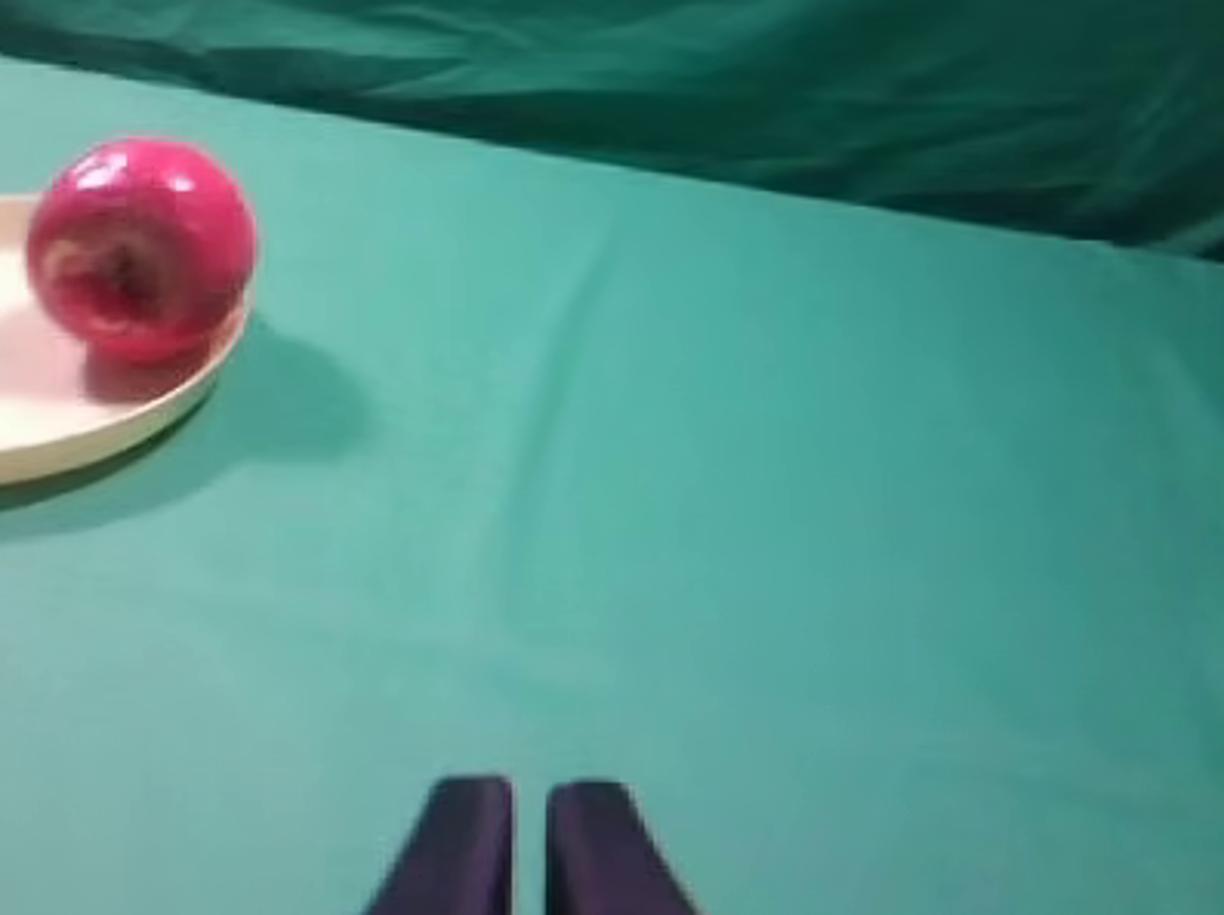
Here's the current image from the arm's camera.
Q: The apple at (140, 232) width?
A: 7.1 cm
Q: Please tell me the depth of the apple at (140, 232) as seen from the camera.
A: 50.9 cm
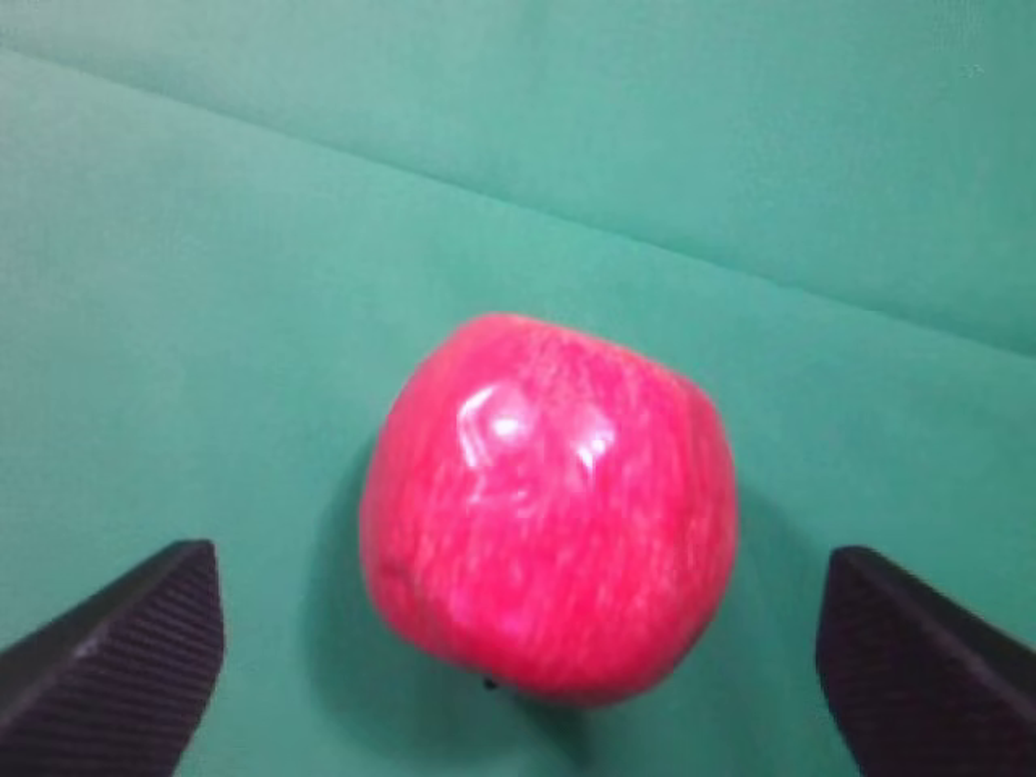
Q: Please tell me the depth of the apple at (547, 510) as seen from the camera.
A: 13.2 cm
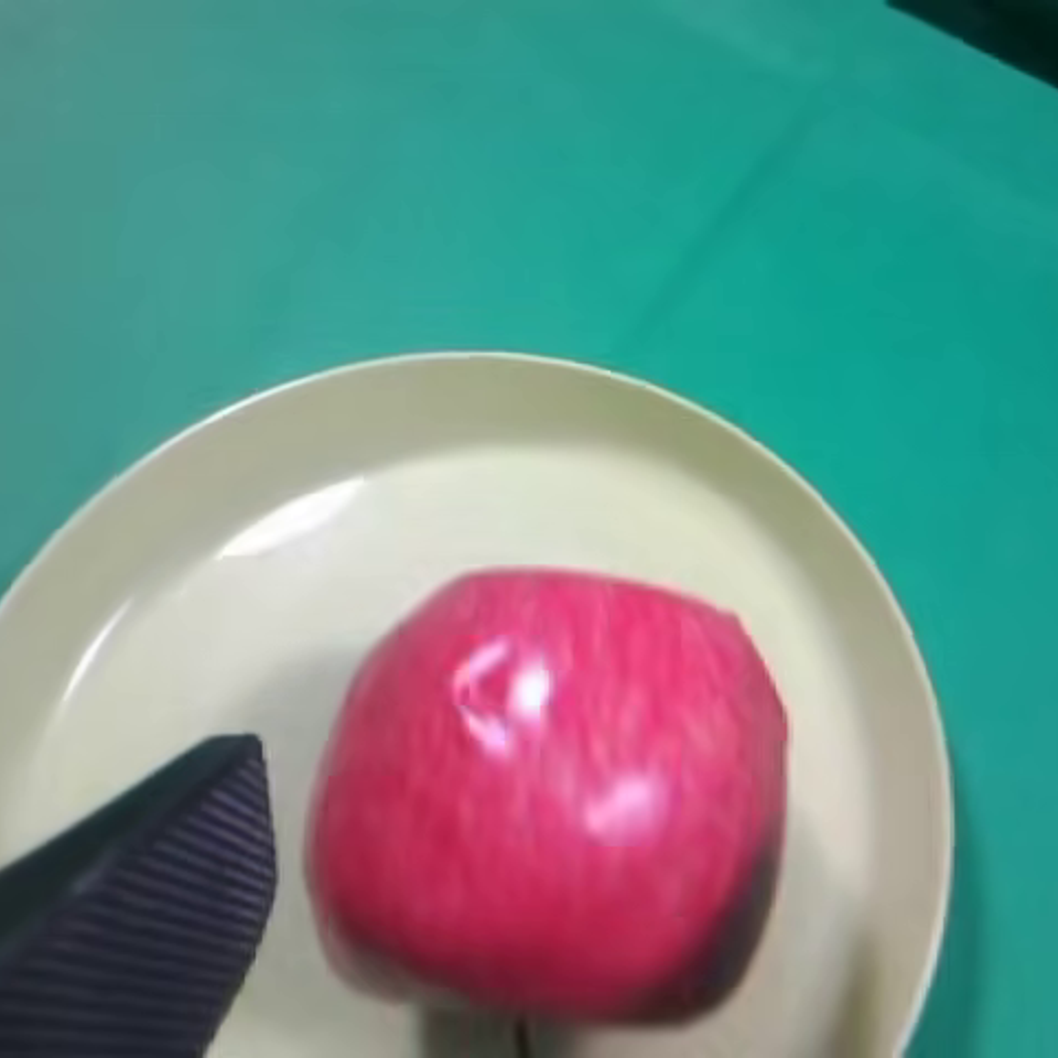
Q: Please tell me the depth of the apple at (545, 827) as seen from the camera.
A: 13.4 cm
